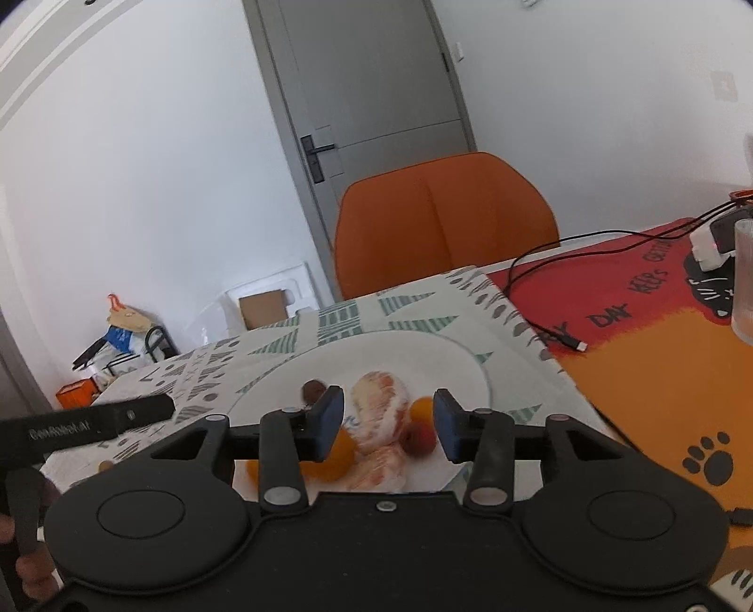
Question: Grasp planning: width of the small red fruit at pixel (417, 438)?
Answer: 2.3 centimeters.

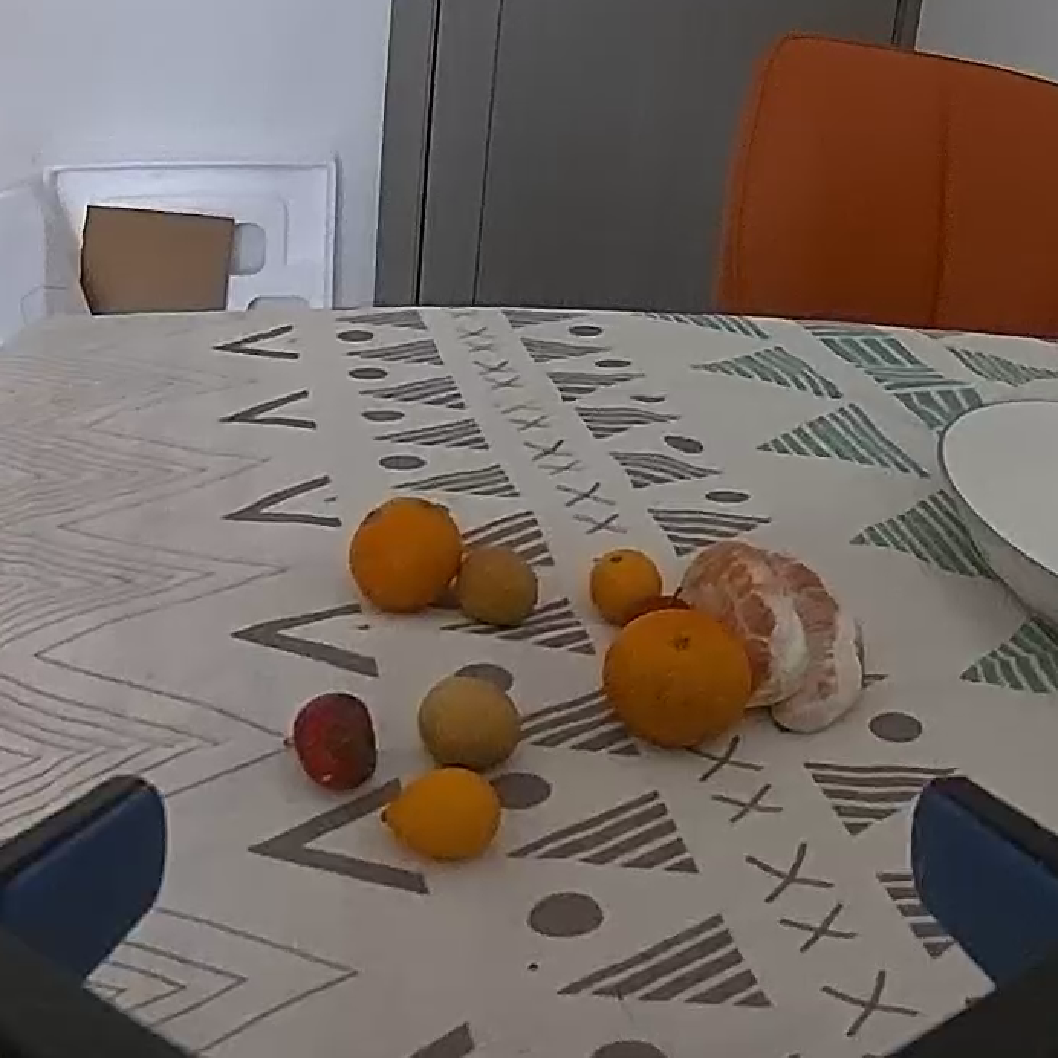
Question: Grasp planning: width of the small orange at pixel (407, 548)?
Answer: 3.7 centimeters.

